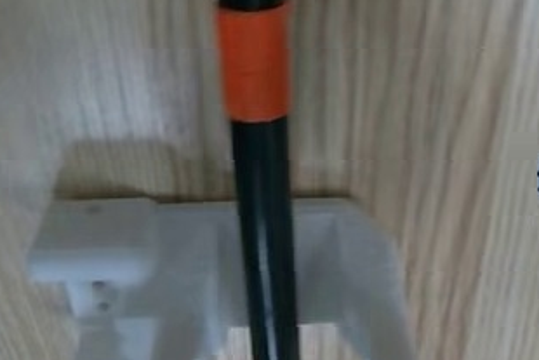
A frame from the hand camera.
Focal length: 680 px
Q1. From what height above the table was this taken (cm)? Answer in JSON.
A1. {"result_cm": 13.3}

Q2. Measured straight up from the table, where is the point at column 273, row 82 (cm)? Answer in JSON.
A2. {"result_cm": 2.8}

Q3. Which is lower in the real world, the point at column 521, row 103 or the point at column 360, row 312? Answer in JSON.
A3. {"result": "point at column 521, row 103"}

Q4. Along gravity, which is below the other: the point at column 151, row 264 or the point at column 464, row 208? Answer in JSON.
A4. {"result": "point at column 464, row 208"}

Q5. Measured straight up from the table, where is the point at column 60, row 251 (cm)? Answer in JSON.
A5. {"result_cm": 2.3}

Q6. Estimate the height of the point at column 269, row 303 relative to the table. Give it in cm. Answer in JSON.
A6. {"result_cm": 3.2}

